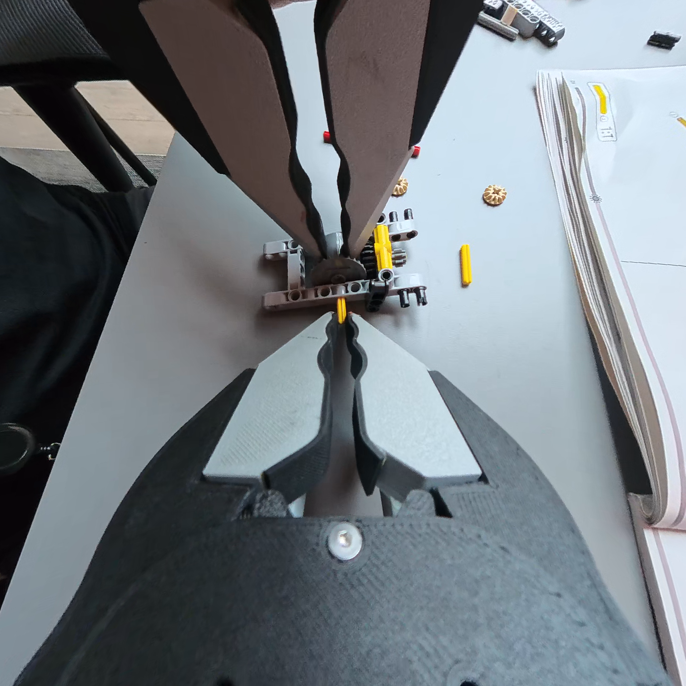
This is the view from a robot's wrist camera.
Q1. Does the tan gear seen at (x=495, y=194) sit beyond the 30 centimetres mark from the camera? Return a boolean.
A1. false

Q2. Quick one: depth of the dark round gear seen at (x=336, y=272)?
A2. 15 centimetres

Q3. Estimate how far from the lens point (x=40, y=396) is.
A3. 19 centimetres

Q4. In this picture, how far from the camera is the thick yellow connector seen at (x=381, y=247)?
A4. 14 centimetres

Q5. Which one is deeper in the image, point (x=582, y=237) or point (x=326, y=673)?
A5. point (x=582, y=237)

Q6. If I'm looking through this camera, how far away is the grey table seen at (x=501, y=371)?
A6. 15 centimetres

Q7. What's the camera depth reading for the open instruction booklet seen at (x=612, y=259)?
A7. 14 centimetres

Q8. Estimate the depth separation of point (x=575, y=178) relative to point (x=332, y=67).
A8. 9 centimetres

